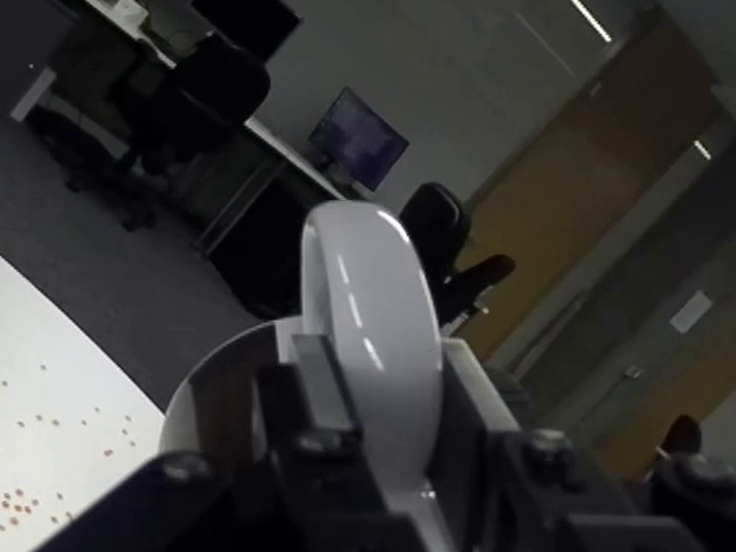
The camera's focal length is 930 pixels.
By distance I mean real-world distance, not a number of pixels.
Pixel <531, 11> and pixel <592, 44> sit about 0.47 metres from each other.
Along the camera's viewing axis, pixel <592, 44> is 5.82 metres out.
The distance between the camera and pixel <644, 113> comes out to 6.00 metres.
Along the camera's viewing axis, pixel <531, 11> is 5.58 metres out.
